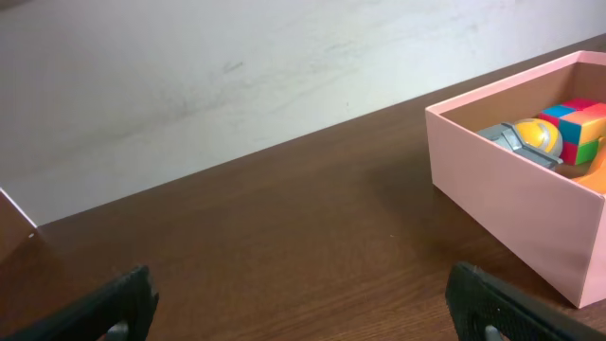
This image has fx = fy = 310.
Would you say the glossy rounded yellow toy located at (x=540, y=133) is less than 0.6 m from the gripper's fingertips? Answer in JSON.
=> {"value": true}
